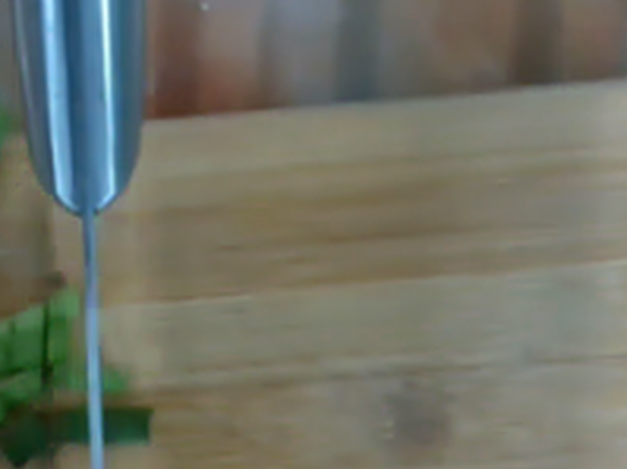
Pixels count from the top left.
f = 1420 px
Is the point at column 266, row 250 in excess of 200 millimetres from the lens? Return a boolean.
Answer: True
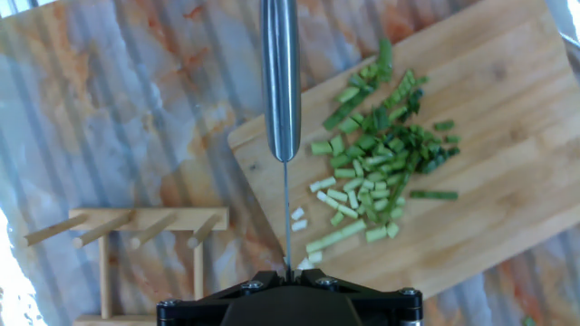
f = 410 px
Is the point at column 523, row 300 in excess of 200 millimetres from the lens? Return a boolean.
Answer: True
